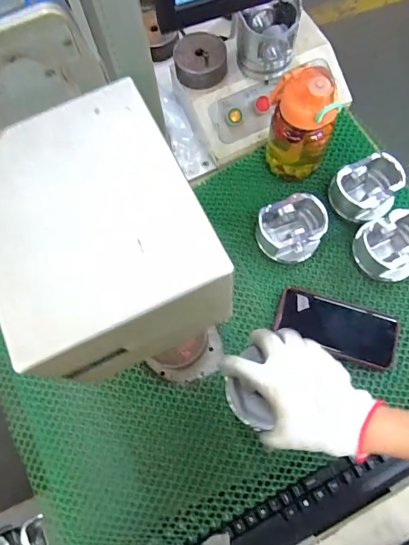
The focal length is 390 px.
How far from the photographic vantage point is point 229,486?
19.76 inches

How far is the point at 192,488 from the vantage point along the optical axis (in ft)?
1.645

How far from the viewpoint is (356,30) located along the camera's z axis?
6.350ft

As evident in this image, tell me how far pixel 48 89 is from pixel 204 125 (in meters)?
0.462

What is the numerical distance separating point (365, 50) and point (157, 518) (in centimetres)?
226.4

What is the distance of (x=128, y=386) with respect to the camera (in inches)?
21.31

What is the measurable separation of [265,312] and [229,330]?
5.8 centimetres

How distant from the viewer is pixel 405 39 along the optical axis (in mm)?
1942

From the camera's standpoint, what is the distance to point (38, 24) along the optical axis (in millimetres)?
232

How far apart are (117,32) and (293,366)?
1.276ft

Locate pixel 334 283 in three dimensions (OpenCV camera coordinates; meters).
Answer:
(0.194, 0.017, 0.586)

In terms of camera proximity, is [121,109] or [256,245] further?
[256,245]

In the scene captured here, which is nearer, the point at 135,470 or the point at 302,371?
the point at 302,371

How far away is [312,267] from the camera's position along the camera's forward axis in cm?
59.6

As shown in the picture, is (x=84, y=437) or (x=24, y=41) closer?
(x=24, y=41)

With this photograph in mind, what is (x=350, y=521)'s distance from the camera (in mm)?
567

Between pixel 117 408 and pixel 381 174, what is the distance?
20.54 inches

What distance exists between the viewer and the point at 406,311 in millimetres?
568

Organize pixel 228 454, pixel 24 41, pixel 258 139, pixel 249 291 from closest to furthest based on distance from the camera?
pixel 24 41 → pixel 228 454 → pixel 249 291 → pixel 258 139

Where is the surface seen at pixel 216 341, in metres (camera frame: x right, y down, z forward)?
(0.017, 0.098, 0.561)

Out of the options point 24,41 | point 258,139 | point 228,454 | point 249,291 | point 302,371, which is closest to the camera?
point 24,41

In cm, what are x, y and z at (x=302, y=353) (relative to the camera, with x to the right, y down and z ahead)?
(10.6, 8.8, 43.0)

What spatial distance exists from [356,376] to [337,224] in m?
0.232
